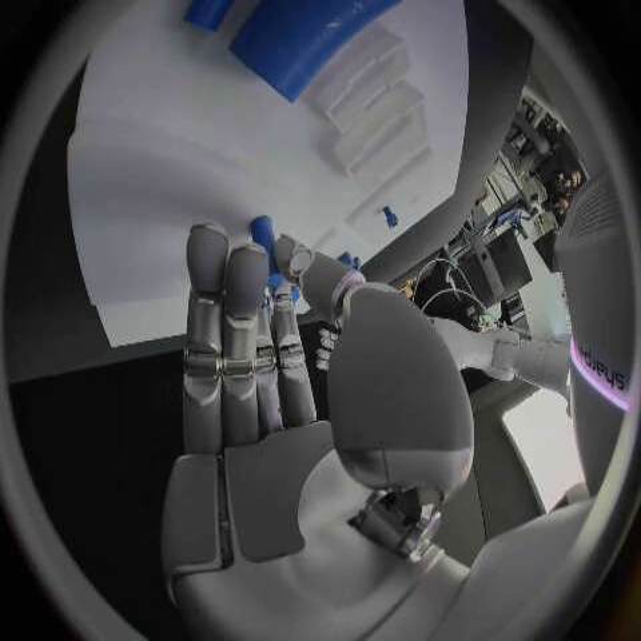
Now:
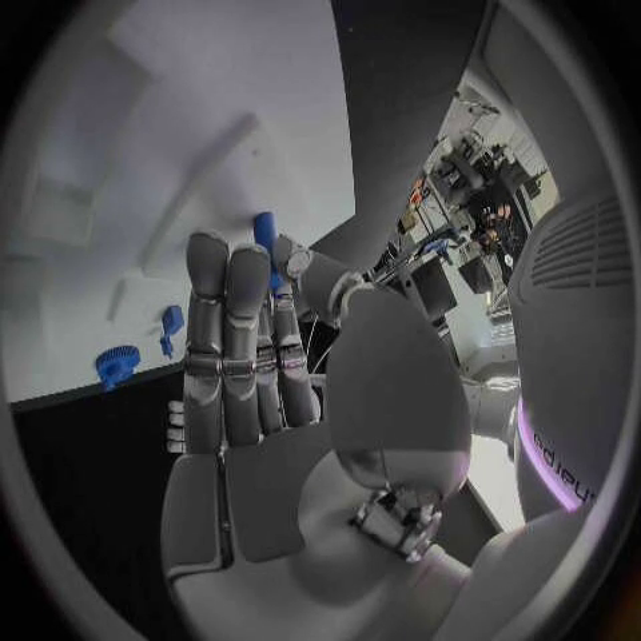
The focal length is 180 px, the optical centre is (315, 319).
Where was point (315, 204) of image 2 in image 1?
[435, 191]
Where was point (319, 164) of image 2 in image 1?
[444, 169]
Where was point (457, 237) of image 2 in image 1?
[529, 207]
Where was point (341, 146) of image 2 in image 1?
[455, 159]
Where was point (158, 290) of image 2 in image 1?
[344, 240]
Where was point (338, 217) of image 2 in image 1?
[443, 197]
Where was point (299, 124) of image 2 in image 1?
[442, 152]
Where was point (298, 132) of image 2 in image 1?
[440, 156]
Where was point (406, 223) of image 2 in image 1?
[479, 195]
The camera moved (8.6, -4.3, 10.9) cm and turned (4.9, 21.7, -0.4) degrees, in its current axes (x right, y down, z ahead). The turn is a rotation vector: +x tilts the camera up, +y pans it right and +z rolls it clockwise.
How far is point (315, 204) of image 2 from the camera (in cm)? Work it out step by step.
Same point in image 1: (435, 191)
Lens distortion: too large to triangulate
Depth ≈ 15.4 cm
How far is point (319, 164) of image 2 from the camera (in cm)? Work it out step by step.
Same point in image 1: (444, 169)
Lens distortion: too large to triangulate
Depth ≈ 11.3 cm
